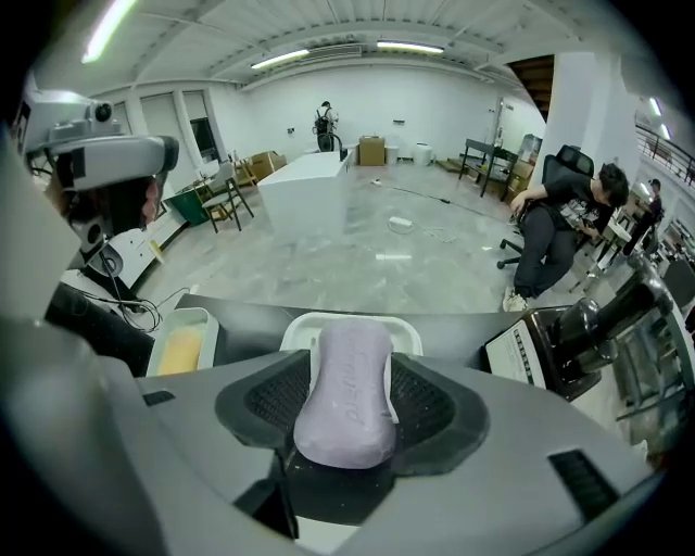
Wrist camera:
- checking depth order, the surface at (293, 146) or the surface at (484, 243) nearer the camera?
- the surface at (484, 243)
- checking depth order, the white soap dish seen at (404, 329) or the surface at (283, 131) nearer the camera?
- the white soap dish seen at (404, 329)
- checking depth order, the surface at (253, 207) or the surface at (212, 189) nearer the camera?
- the surface at (212, 189)
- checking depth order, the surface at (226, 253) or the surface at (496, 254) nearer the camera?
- the surface at (496, 254)
